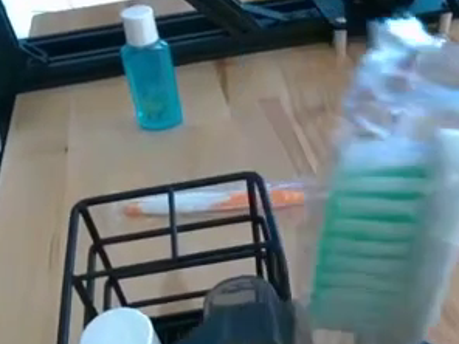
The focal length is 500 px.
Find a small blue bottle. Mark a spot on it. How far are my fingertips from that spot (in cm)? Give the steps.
Where the fingertips would meet: pixel (301, 331), depth ≈ 10.9 cm
Small blue bottle: pixel (146, 59), depth ≈ 36.6 cm
Forward = object depth - fingertip depth = 36.6 - 10.9 = 25.7 cm
Right of the fingertips ≈ -8.8 cm
Down from the fingertips ≈ -15.5 cm
Straight-line distance = √(forward² + right² + down²) = √(25.7² + (-8.8)² + (-15.5)²) = 31.3 cm
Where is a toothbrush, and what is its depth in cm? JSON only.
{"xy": [399, 206], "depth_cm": 7.8}
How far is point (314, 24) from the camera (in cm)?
48.0
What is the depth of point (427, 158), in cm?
7.7
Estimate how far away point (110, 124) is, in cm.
41.9
